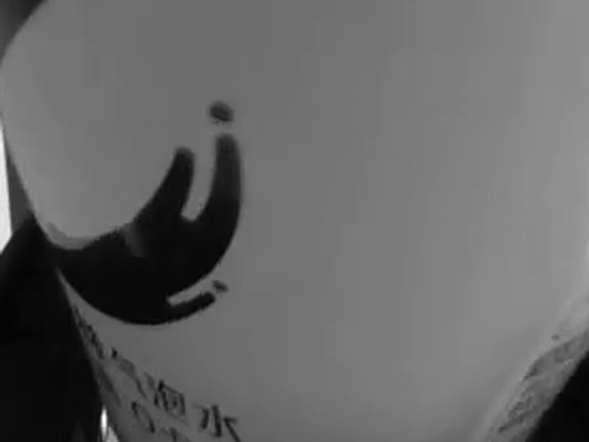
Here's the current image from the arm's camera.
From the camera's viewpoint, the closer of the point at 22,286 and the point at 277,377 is the point at 277,377.
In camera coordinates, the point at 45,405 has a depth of 7.4 centimeters.
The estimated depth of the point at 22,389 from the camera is 7.5 centimeters.
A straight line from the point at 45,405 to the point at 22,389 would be 0.3 centimeters long.
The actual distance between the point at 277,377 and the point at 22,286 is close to 4.1 centimeters.
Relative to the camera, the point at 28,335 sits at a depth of 8.2 centimeters.
